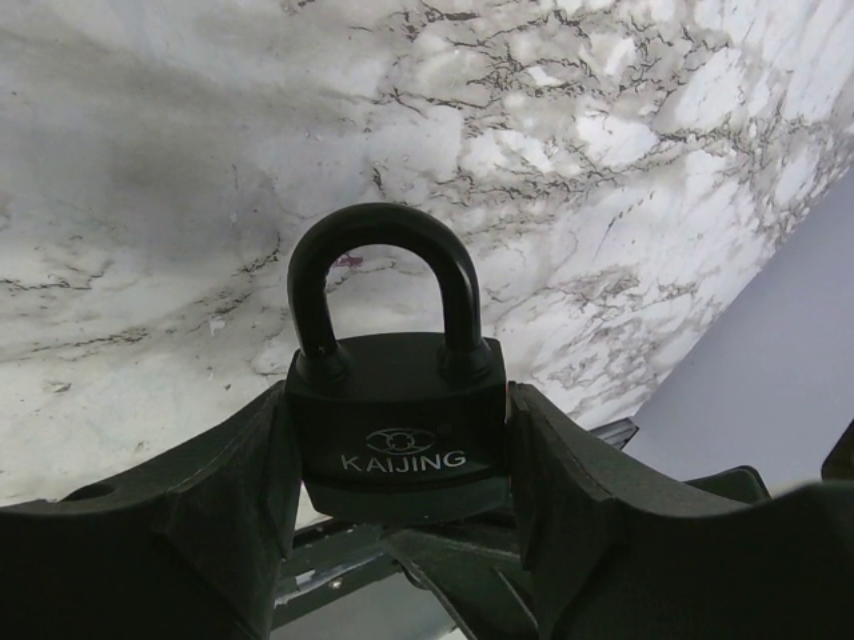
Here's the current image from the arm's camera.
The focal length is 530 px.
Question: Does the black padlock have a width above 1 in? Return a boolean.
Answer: True

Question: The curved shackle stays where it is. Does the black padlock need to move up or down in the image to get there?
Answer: Up

